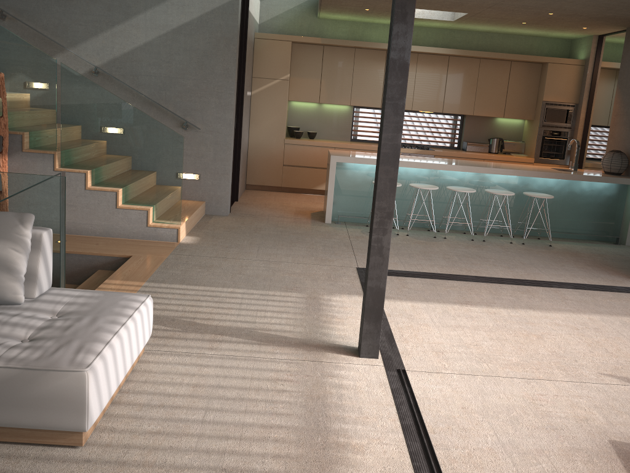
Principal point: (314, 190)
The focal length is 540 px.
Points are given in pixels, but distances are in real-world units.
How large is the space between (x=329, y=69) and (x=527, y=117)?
3.46 metres

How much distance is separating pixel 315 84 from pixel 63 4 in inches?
157

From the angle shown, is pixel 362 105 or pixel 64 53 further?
pixel 362 105

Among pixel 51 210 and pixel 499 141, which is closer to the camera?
pixel 51 210

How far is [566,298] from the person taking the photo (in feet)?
16.5

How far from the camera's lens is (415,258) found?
19.3ft

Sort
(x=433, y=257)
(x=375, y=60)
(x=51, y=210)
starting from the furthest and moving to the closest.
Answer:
(x=375, y=60)
(x=433, y=257)
(x=51, y=210)

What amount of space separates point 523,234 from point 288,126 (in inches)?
166

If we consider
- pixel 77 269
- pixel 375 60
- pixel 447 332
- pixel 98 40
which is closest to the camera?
pixel 447 332

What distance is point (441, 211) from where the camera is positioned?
735cm

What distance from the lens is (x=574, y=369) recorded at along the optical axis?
3.62 metres

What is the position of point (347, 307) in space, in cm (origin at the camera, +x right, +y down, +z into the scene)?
(26, 93, 432)

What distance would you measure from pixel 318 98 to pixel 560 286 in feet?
16.8

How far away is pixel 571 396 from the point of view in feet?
10.7

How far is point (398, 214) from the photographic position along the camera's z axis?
24.1ft

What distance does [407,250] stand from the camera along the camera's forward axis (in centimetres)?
617

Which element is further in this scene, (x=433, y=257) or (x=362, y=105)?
(x=362, y=105)

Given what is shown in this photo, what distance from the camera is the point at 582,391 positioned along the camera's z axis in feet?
10.9

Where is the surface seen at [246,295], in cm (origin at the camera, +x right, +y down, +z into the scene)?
(-56, 85, 441)

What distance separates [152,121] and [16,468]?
386cm

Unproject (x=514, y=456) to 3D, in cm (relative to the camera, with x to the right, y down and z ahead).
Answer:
(97, 129, 265)

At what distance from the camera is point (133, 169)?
5.70 meters

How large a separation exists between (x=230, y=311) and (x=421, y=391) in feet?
5.09
